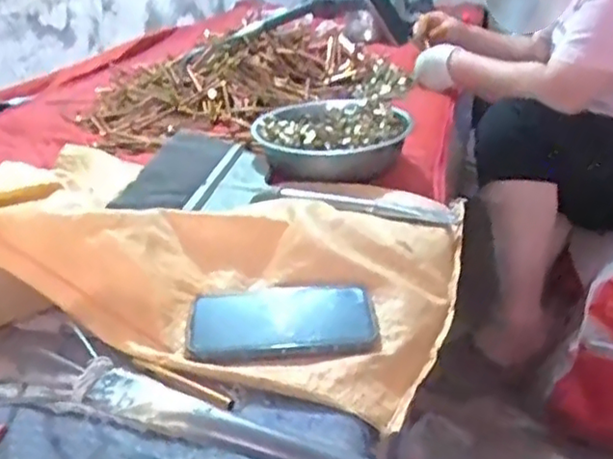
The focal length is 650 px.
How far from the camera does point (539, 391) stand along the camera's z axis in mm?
1117

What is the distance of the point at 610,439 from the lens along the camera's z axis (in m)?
1.062

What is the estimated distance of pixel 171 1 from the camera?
5.642 ft

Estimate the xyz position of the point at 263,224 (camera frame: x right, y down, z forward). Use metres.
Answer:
(-0.043, -0.005, 0.656)

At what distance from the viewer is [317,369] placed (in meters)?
0.522

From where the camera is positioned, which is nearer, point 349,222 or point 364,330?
point 364,330

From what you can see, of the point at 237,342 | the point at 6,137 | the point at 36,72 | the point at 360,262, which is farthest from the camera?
the point at 36,72

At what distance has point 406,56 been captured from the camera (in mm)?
1264

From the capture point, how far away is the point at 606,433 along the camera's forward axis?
106.0cm

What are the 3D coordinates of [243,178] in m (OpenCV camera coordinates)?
(-0.077, -0.062, 0.798)

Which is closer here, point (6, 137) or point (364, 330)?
point (364, 330)

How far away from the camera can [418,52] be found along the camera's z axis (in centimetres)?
121.1

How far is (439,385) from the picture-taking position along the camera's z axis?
1143mm

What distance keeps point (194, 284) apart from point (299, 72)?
2.245ft

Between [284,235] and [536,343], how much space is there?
624 millimetres

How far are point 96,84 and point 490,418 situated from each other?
3.388 ft

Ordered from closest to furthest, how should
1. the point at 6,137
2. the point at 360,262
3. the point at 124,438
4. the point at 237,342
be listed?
the point at 124,438 → the point at 237,342 → the point at 360,262 → the point at 6,137

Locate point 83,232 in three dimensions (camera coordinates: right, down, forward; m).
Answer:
(-0.197, 0.003, 0.575)

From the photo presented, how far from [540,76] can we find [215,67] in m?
0.550

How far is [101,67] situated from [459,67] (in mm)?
757

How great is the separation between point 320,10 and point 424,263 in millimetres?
1593

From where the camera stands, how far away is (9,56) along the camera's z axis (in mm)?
1259

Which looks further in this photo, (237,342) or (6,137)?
(6,137)
